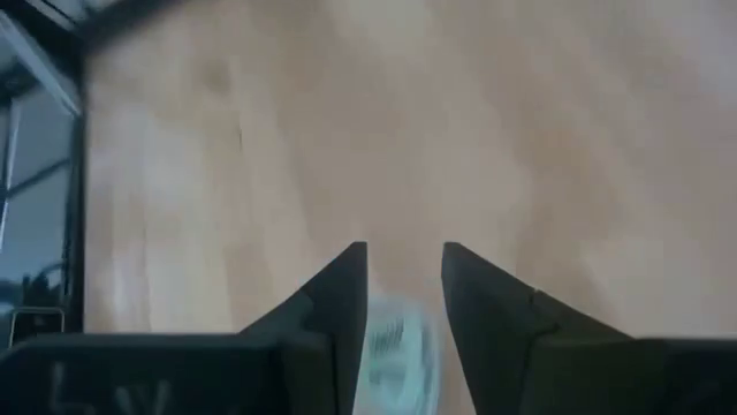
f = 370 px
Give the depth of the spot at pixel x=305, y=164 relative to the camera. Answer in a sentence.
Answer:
Seen from the camera, the spot at pixel x=305, y=164 lies at a depth of 35.8 cm.
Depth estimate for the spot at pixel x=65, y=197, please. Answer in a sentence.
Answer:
In this image, the depth of the spot at pixel x=65, y=197 is roughly 45.6 cm.
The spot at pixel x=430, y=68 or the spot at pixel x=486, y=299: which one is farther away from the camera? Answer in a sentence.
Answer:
Ranking the spot at pixel x=430, y=68 and the spot at pixel x=486, y=299 by depth, the farther comes out as the spot at pixel x=430, y=68.
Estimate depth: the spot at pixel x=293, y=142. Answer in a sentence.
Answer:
The distance from the camera to the spot at pixel x=293, y=142 comes out to 37.2 cm.
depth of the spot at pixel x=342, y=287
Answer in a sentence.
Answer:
The image puts the spot at pixel x=342, y=287 at a depth of 7.7 cm.
